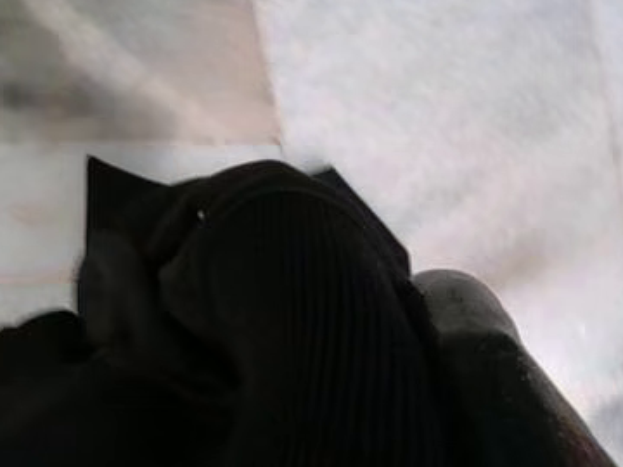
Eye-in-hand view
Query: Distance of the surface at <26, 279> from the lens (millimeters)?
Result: The depth is 609 millimeters.
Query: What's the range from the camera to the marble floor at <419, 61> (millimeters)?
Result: The camera is 678 millimeters from the marble floor at <419, 61>.
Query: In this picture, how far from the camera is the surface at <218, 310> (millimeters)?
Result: Roughly 78 millimeters.
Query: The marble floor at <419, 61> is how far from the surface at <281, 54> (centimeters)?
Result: That's roughly 13.1 centimeters.
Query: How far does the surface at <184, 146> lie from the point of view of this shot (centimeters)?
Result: 63.6 centimeters.
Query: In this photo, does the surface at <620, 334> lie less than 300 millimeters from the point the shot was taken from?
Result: No
